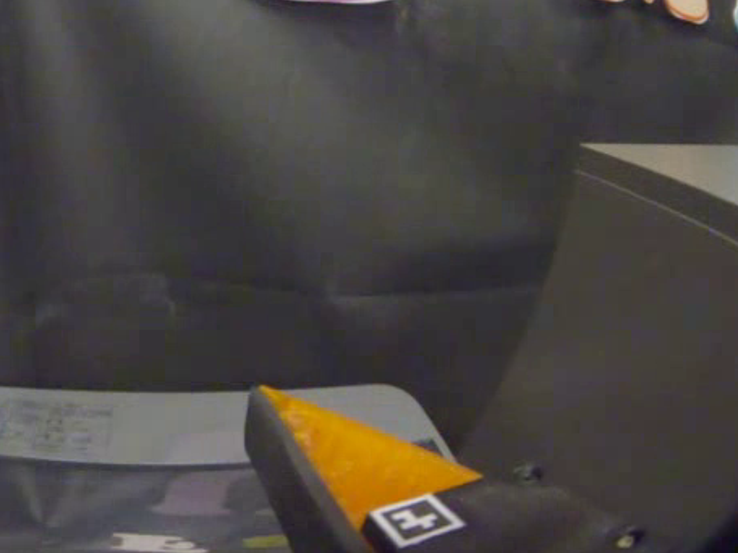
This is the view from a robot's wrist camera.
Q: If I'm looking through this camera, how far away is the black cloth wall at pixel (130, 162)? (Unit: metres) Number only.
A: 0.418
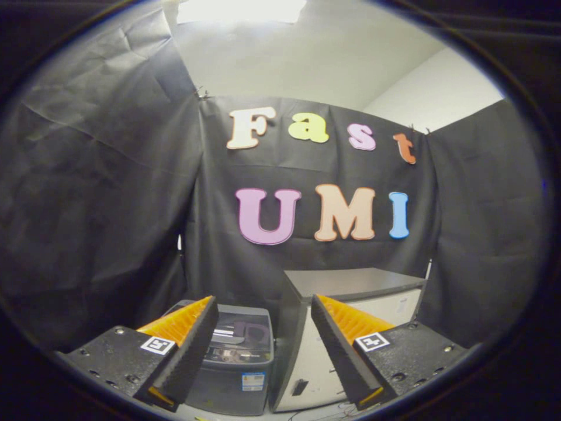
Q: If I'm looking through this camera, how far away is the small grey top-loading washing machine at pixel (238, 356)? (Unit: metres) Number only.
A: 0.326
